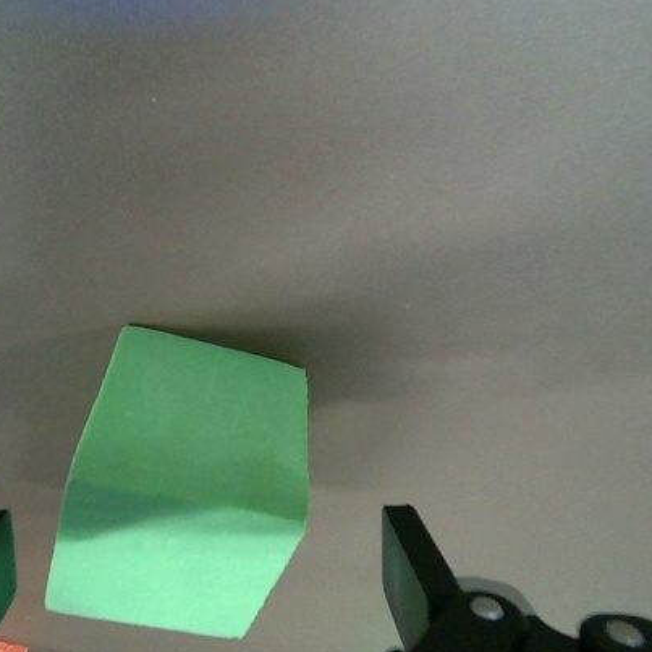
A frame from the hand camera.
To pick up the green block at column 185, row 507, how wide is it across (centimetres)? 5.4 centimetres, roughly.
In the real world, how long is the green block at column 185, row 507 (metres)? That's around 0.078 metres.
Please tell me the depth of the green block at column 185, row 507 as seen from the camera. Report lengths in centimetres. 13.9 centimetres, roughly.
